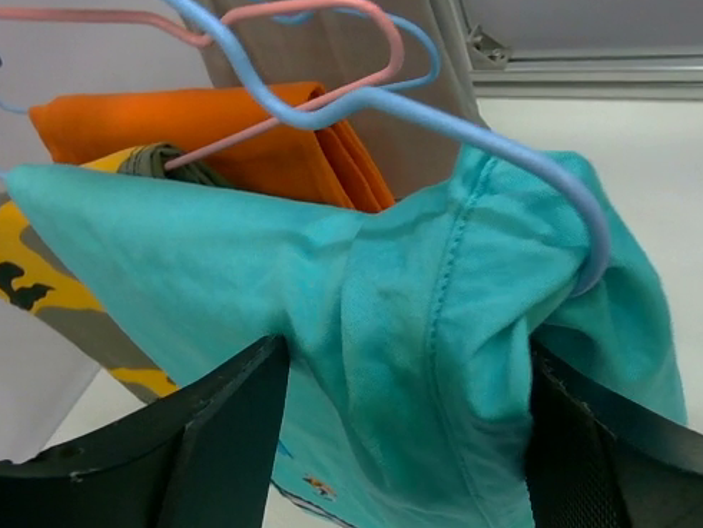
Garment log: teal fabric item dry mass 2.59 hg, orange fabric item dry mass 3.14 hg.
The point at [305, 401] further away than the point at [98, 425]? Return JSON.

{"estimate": false}

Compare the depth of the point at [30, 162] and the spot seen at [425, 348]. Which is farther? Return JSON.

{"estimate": "point at [30, 162]"}

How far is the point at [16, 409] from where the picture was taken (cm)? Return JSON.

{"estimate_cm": 65.1}

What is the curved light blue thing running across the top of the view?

It's a clothes hanger.

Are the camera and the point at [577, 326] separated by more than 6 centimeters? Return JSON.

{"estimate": true}

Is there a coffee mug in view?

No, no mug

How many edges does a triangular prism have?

A triangular prism has nine edges.

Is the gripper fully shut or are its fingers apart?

Open, fingers apart

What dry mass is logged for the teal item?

The teal item's logged dry mass is 2.59 hg.

